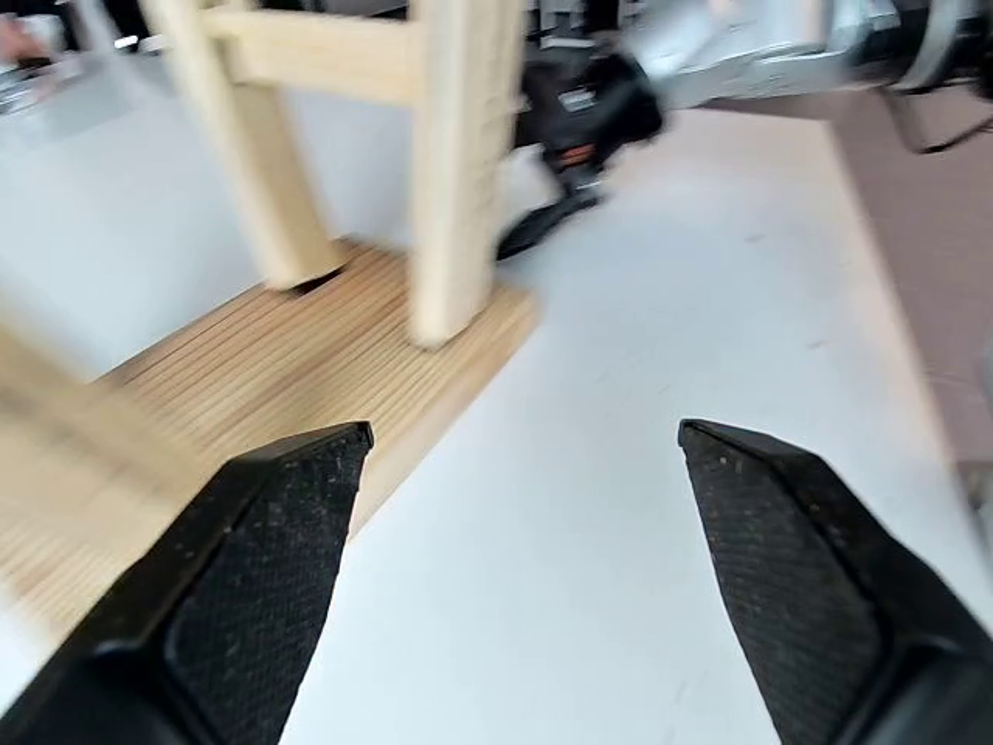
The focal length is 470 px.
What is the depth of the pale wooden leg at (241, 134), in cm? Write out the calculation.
Real size ≈ 3.6 cm
Edges: (216, 146), (286, 114)
Size in the image = √((286 - 216)² + (146 - 114)²) = 77 px
Depth = focal length × real size / size in the image = 470 × 3.6 / 77 = 22.0 cm
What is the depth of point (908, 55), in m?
0.236
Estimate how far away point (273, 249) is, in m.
0.252
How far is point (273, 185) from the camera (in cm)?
23.6
